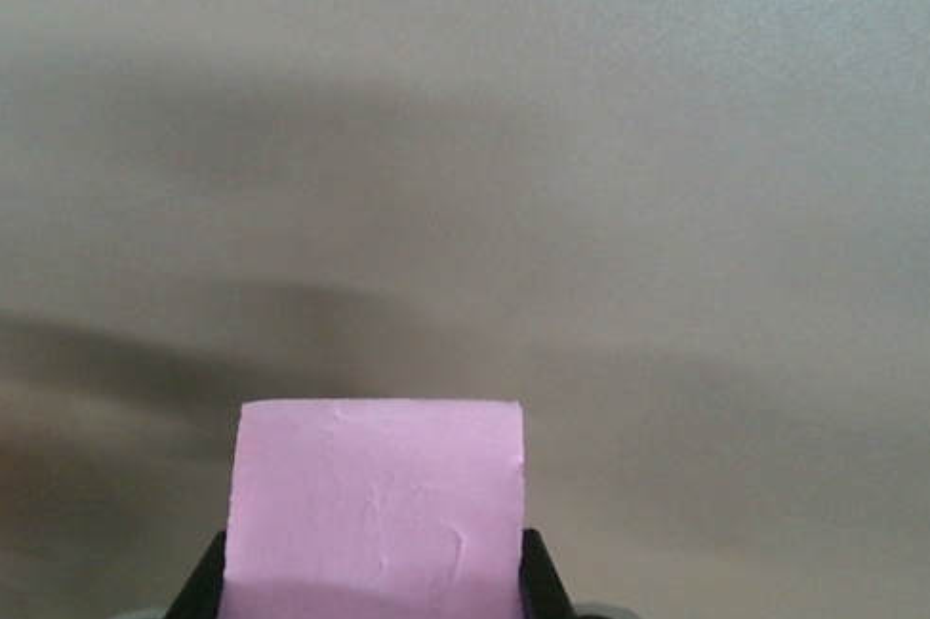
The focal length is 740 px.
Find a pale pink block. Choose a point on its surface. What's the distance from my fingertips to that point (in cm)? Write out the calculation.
Where the fingertips would meet: pixel (381, 558), depth ≈ 16.4 cm
Pale pink block: pixel (376, 530), depth ≈ 13.5 cm
Forward = object depth - fingertip depth = 13.5 - 16.4 = -2.9 cm
Right of the fingertips ≈ 0.1 cm
Down from the fingertips ≈ -1.6 cm
Distance = √(forward² + right² + down²) = √((-2.9)² + 0.1² + (-1.6)²) = 3.3 cm
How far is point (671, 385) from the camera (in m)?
0.283
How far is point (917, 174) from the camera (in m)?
0.246
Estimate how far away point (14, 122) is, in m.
0.279
